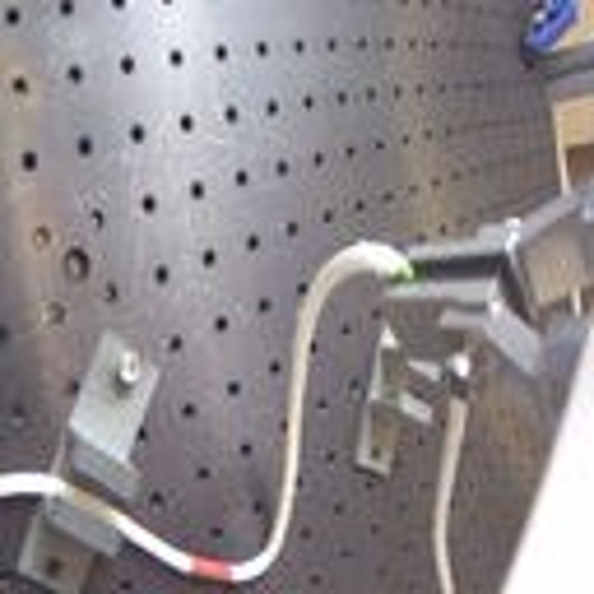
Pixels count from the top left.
Q: How far does the camera sit from the spot at pixel <11, 99> (centimeters)? Round it. Digits only.
A: 17
Q: how far is it the spot at pixel <225, 25> to the spot at pixel <461, 164>
(in centimeters) Round it. Digits only.
A: 19
Q: Please report the distance between the lens and the spot at pixel <461, 164>. (in centimeters) Round it. Digits only.
A: 34
Q: Tell me: the spot at pixel <197, 229> or the spot at pixel <401, 81>, which is nearer the camera?
A: spot at pixel <197, 229>
Q: Does the camera see the spot at pixel <25, 160> at a greater distance than the spot at pixel <225, 25>? Write 1 for yes and 0 for no.
A: 0
Q: At what distance from the camera does the spot at pixel <484, 215> appear (centimeters)? Round it. Digits only.
A: 36
Q: If you measured straight from the spot at pixel <197, 229> to the spot at pixel <11, 99> with a ruler, what would you get (centimeters)? Round it. Digits only.
A: 10
Q: Please estimate how far the spot at pixel <401, 81> lies from the spot at pixel <484, 215>. (in centimeters) Round it. Digits only.
A: 11
